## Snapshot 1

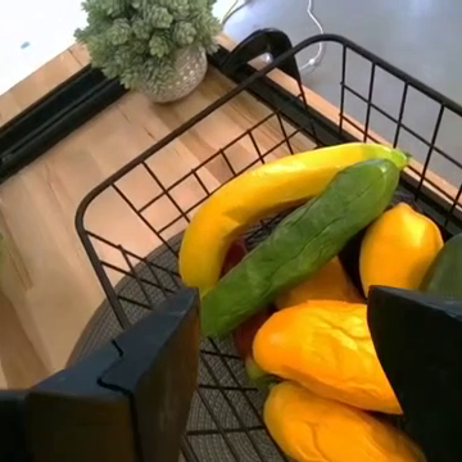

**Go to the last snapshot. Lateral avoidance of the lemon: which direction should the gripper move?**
left

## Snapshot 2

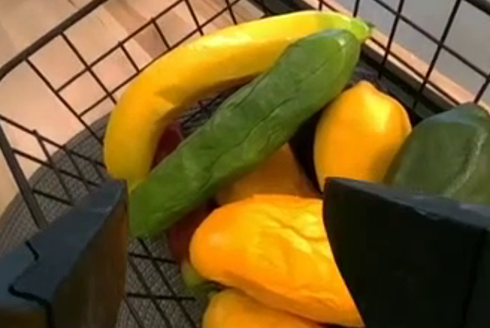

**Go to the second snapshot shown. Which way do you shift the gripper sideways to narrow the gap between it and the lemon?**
right

